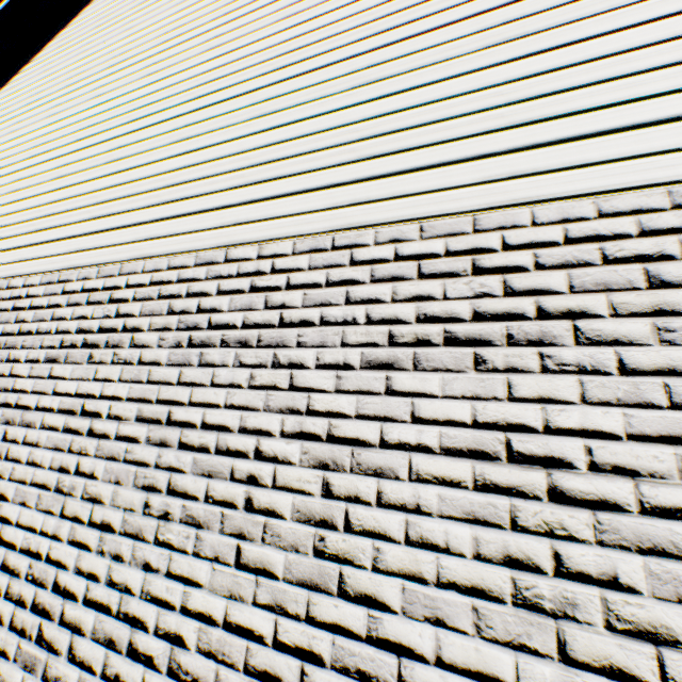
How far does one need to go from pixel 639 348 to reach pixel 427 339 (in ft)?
2.56

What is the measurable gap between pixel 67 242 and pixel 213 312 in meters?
2.05

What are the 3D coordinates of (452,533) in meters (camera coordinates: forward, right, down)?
(1.30, 0.42, 0.73)

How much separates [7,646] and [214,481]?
151 centimetres

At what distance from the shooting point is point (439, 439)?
142cm

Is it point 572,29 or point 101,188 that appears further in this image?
point 101,188

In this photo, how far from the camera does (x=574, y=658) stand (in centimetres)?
107

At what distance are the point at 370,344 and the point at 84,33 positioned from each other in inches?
263

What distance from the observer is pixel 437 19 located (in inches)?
90.3

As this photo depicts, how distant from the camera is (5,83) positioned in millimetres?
5484

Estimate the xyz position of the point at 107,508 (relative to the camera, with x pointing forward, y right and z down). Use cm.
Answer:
(193, -132, 95)

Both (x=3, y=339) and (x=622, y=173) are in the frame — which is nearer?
(x=622, y=173)

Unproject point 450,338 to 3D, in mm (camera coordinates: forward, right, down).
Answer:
(1549, 496, -12)

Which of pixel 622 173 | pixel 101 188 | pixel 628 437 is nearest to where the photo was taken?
pixel 628 437

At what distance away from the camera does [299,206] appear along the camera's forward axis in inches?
85.6

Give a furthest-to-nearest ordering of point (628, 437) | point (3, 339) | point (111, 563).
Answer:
point (3, 339)
point (111, 563)
point (628, 437)

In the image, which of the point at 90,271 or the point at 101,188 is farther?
the point at 101,188

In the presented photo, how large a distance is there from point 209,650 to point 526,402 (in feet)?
5.61

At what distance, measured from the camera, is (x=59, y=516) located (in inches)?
80.1

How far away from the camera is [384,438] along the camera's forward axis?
151cm

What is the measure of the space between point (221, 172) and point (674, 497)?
3.07 metres

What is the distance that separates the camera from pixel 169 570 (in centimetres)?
166

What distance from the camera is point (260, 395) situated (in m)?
1.81
